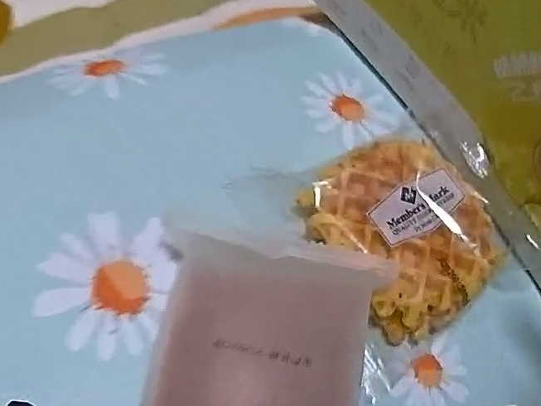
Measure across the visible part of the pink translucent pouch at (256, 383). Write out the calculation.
Real span ≈ 6.7 cm
Endpoints: (151, 368), (359, 399)
Span in the image = √((359 - 151)² + (399 - 368)²) = 210 px
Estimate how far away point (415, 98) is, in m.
0.263
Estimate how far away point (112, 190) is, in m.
0.206
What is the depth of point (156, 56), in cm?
26.0
